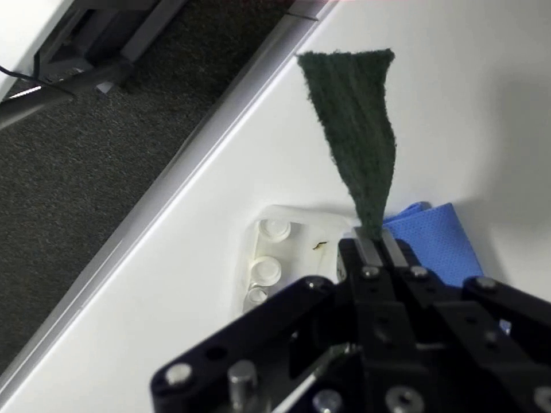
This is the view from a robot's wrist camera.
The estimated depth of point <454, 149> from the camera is 38 cm.
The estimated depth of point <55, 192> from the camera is 142 cm.
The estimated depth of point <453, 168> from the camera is 39 cm.
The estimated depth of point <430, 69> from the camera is 35 cm.
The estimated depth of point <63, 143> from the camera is 135 cm.
